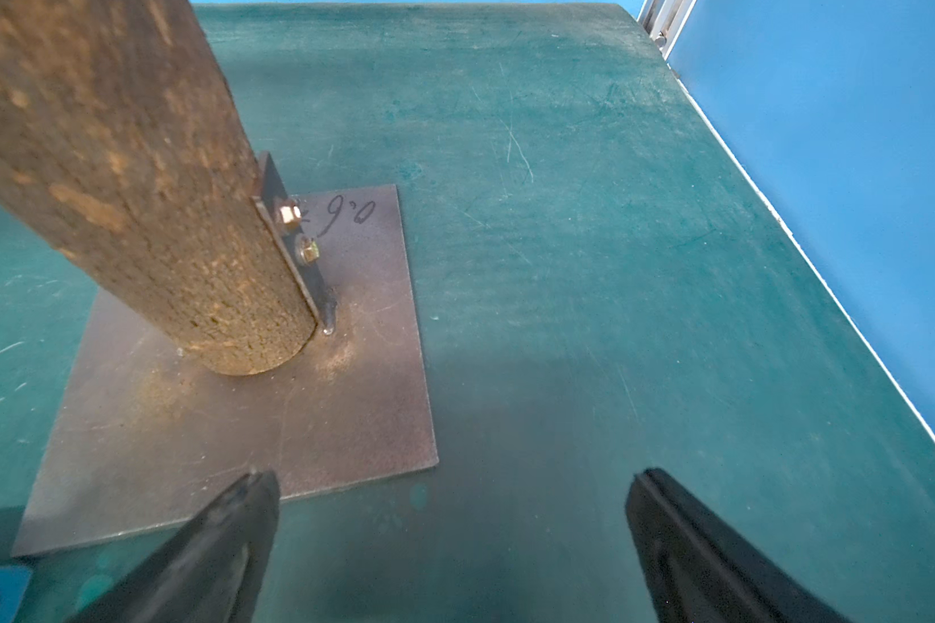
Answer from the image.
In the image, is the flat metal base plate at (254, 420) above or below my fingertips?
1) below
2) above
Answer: 2
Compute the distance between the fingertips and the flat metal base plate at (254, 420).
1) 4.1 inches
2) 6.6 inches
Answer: 1
